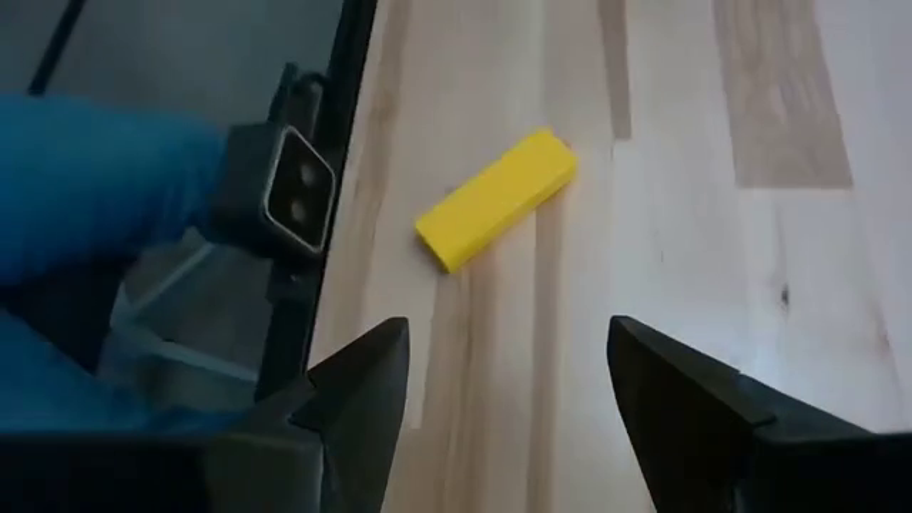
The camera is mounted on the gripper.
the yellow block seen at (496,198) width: 3 centimetres
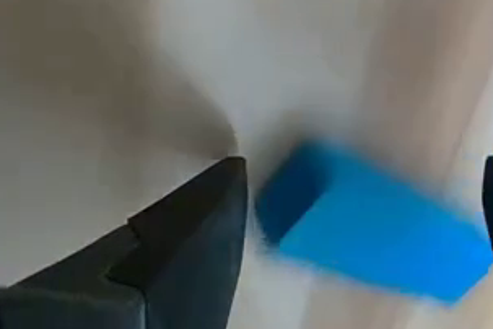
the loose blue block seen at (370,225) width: 3 centimetres
